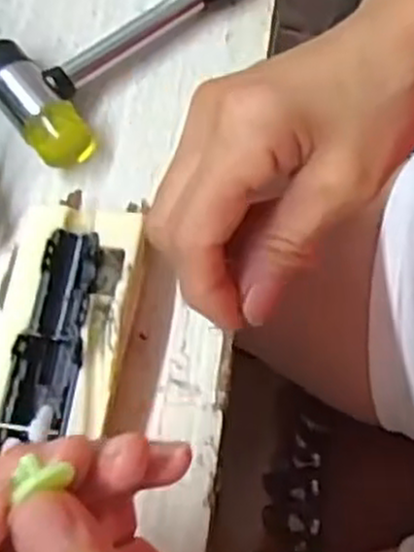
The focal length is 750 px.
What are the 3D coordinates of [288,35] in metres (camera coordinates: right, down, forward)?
(0.074, -0.220, 0.653)

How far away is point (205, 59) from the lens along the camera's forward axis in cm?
33.0

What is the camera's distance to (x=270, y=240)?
0.232m

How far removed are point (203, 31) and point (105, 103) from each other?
0.057 m

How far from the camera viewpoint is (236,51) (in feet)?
1.092

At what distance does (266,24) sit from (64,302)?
0.158 meters

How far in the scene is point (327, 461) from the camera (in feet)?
1.571

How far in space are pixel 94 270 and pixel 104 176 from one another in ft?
0.175

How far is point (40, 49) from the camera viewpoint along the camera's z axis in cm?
33.8

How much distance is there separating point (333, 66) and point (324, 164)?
30 mm

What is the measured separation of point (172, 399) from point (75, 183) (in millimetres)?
98

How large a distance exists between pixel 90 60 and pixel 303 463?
28.6cm

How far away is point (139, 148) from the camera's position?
319mm

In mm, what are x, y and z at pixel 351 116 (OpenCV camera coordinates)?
(42, -47, 212)

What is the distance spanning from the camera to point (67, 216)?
0.289 m

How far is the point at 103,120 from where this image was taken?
323mm

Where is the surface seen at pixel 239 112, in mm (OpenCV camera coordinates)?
(9, -47, 208)

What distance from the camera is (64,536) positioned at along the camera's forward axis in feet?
0.621
